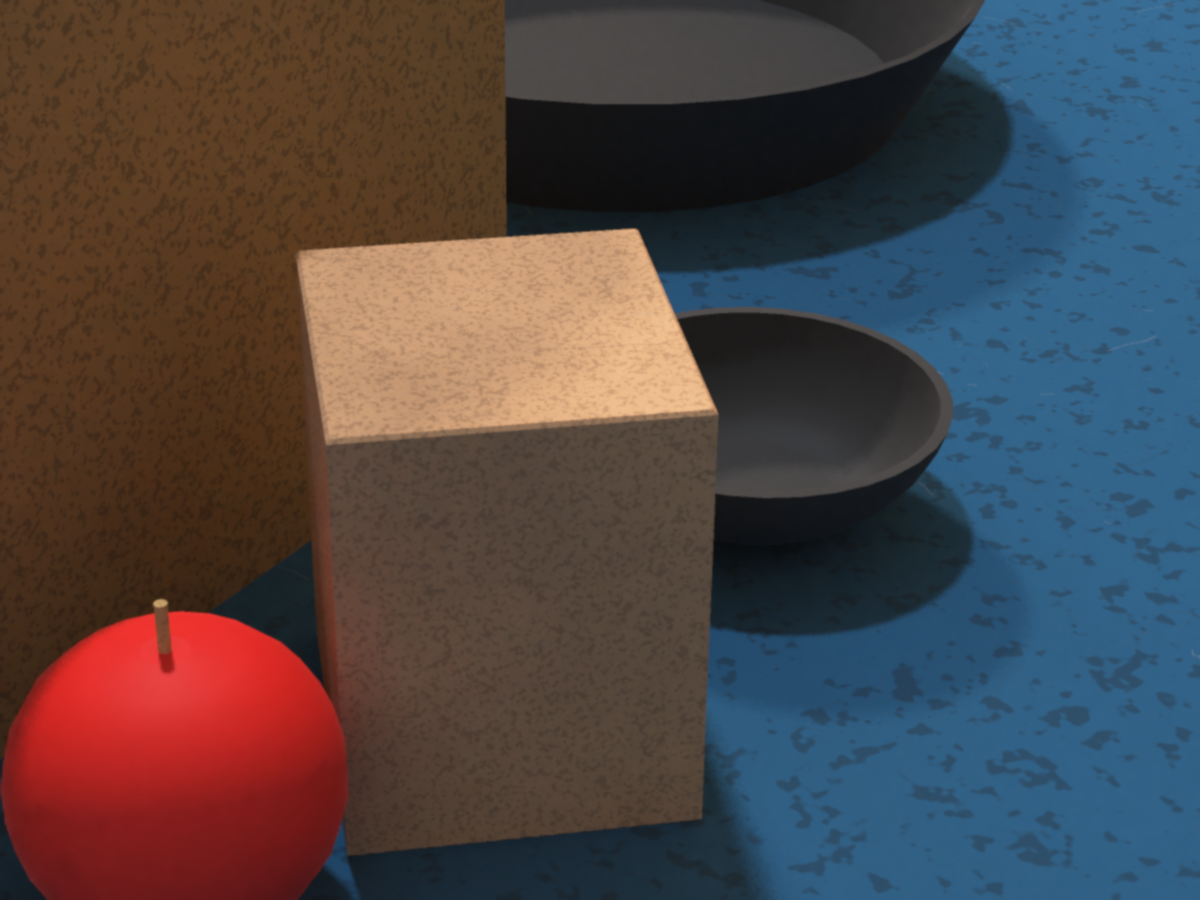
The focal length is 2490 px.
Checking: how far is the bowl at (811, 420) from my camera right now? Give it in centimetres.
around 62.9 cm
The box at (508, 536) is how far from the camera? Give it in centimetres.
around 45.9 cm
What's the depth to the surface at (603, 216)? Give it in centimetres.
around 74.8 cm
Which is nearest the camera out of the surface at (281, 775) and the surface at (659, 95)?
the surface at (281, 775)
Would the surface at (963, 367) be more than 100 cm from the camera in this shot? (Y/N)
N
